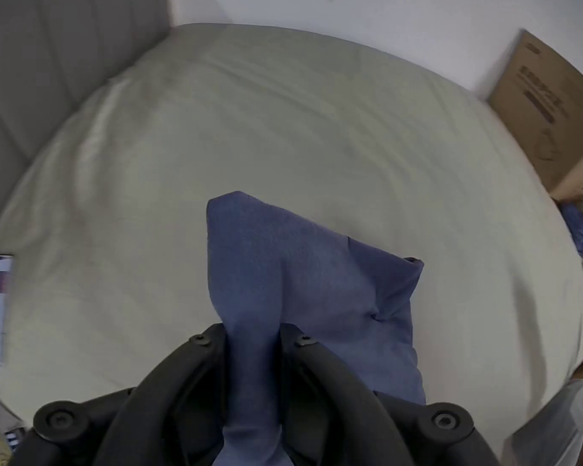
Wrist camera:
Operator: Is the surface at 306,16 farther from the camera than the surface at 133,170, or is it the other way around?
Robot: The surface at 306,16
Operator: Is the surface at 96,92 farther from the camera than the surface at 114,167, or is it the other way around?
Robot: The surface at 96,92
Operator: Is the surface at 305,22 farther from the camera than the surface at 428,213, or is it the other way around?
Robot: The surface at 305,22
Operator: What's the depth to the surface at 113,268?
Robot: About 20.4 centimeters
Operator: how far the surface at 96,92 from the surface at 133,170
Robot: About 32.9 centimeters
